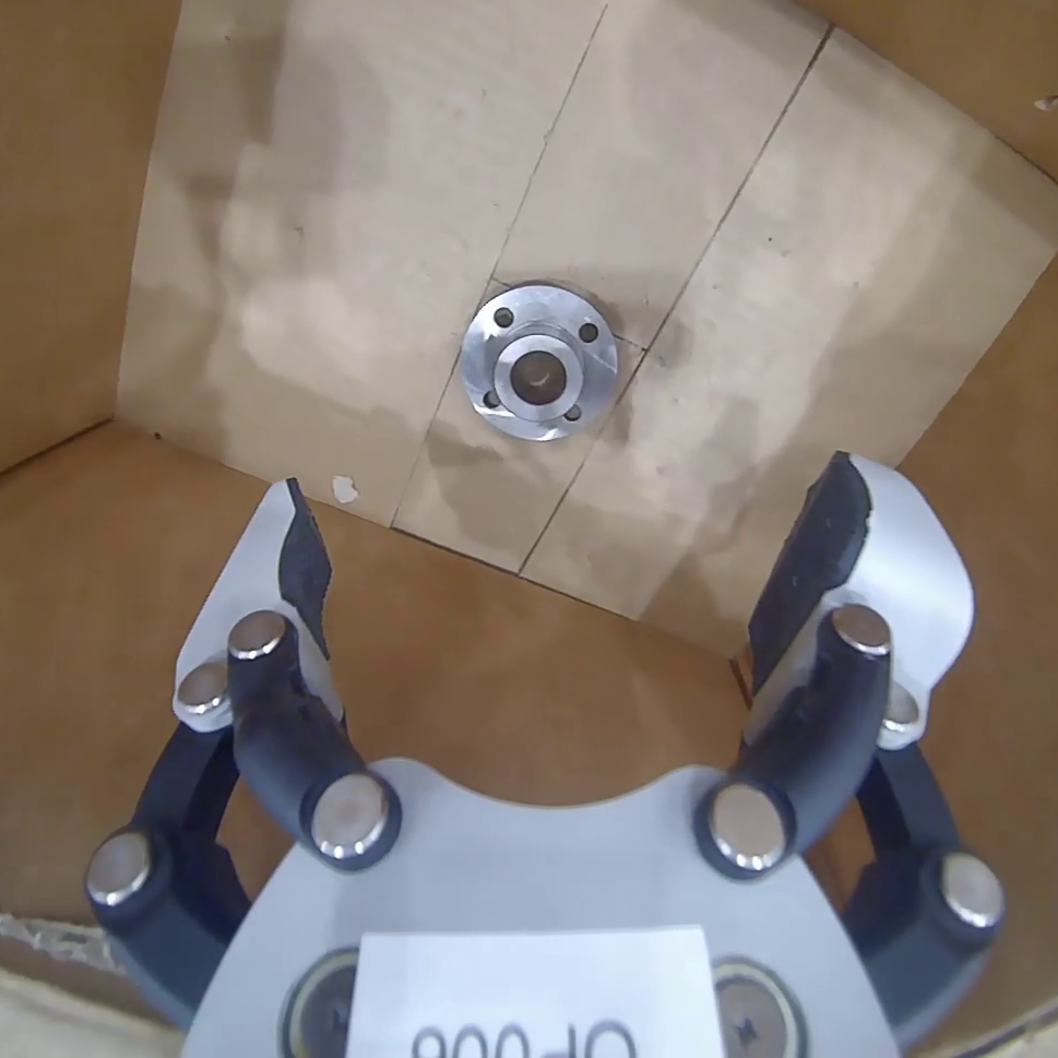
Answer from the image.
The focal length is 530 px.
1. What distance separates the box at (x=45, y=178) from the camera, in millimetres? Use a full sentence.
In camera coordinates, the box at (x=45, y=178) has a depth of 125 millimetres.
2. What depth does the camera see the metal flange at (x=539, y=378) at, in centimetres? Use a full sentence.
Measured from the camera, the metal flange at (x=539, y=378) is 17.9 centimetres away.
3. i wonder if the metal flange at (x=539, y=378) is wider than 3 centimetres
yes
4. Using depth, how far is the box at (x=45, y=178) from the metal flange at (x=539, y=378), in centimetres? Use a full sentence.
Measured point to point, the box at (x=45, y=178) and the metal flange at (x=539, y=378) are 14.3 centimetres apart.
